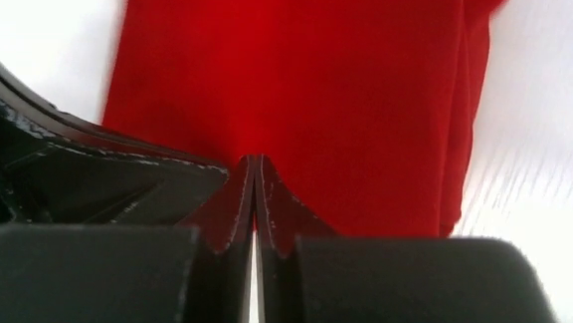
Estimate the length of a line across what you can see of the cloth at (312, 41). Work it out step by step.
Physical size ≈ 20.9 cm
Opposite edges: (123, 24), (486, 58)
Apparent size = √((486 - 123)² + (58 - 24)²) = 365 px
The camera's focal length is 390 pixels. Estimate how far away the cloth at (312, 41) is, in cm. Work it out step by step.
Distance from the camera = focal length × physical size / apparent size = 390 × 20.9 / 365 = 22.3 cm
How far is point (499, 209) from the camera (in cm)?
19.8
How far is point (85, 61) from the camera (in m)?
0.30
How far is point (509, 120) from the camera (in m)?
0.20
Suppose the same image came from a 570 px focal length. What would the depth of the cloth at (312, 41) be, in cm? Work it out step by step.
Distance from the camera = focal length × physical size / apparent size = 570 × 20.9 / 365 = 32.6 cm
